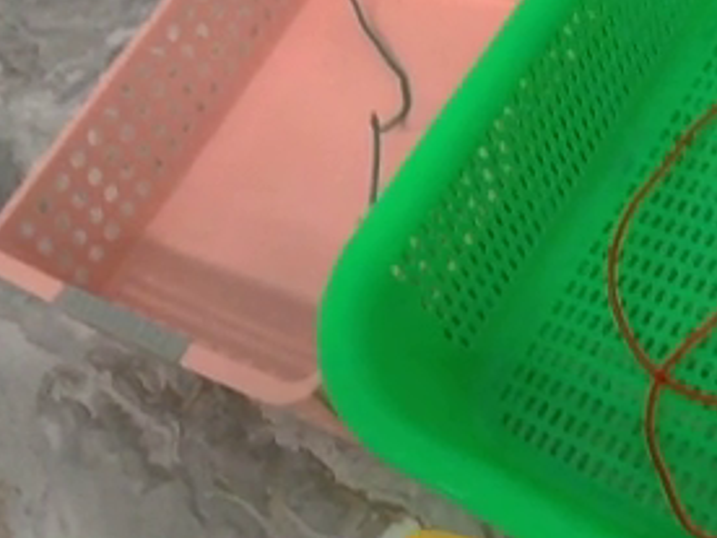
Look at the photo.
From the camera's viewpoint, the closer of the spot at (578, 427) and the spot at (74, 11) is the spot at (578, 427).
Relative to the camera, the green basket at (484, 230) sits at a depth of forty-four centimetres.
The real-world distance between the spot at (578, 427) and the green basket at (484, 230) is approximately nine centimetres.
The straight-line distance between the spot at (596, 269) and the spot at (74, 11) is forty-four centimetres.
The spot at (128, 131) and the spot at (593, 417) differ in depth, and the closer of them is the spot at (593, 417).
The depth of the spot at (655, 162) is forty-eight centimetres.
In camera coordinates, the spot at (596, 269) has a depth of forty-seven centimetres.
